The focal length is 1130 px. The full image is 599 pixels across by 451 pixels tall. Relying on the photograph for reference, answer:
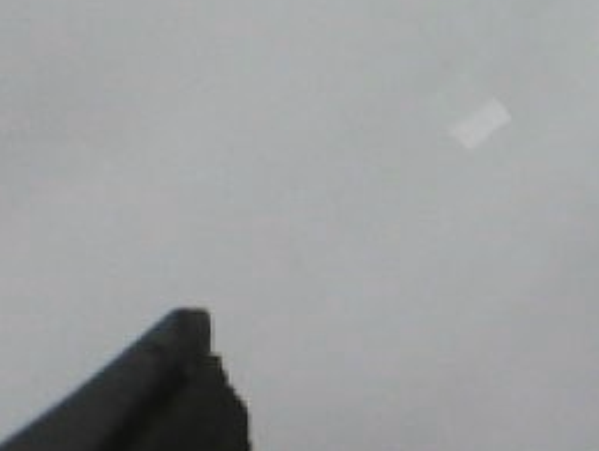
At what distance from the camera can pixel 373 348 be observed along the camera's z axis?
0.36m

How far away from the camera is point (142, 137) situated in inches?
11.74

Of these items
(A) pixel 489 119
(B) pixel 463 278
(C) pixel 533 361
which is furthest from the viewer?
(C) pixel 533 361

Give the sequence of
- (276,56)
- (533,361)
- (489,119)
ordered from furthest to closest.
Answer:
(533,361)
(489,119)
(276,56)

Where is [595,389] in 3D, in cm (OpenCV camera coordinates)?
(10.6, 6.0, 40.5)

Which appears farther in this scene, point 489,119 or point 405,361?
point 405,361

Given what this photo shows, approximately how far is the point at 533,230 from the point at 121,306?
129mm

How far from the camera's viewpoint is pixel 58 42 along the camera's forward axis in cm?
27.9

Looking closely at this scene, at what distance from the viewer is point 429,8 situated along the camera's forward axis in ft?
1.01

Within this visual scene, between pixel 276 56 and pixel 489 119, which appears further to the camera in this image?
pixel 489 119

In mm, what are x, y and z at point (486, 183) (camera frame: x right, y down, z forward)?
(57, -12, 344)

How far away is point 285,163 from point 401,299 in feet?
0.21

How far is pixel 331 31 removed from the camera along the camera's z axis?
0.30 m

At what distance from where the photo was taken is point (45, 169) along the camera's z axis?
0.964 ft

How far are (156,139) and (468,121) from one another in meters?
0.09

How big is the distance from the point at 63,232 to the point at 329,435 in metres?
0.12

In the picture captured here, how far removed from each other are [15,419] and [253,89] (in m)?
0.11

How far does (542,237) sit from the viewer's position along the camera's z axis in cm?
36.1

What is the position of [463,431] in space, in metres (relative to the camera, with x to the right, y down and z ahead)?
(0.056, 0.070, 0.390)

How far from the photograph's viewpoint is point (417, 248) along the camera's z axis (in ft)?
1.13

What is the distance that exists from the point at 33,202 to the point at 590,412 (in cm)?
21.8

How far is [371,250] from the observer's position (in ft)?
1.11

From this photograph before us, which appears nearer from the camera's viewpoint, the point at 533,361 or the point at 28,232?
the point at 28,232
